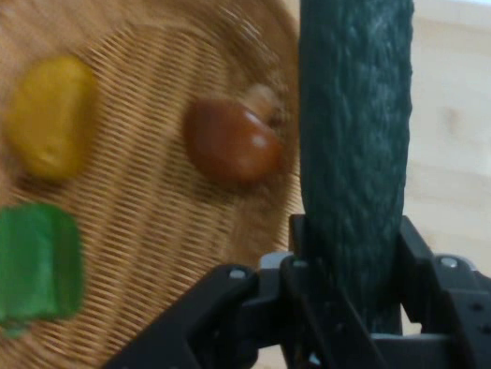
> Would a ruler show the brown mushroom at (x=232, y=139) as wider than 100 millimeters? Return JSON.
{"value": false}
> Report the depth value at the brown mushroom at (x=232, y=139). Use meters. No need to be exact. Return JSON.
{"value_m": 0.37}
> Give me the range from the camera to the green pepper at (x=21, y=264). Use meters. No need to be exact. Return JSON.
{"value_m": 0.37}
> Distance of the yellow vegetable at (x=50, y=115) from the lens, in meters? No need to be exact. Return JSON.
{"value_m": 0.40}
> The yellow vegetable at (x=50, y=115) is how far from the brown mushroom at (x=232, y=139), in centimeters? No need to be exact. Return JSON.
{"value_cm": 13}
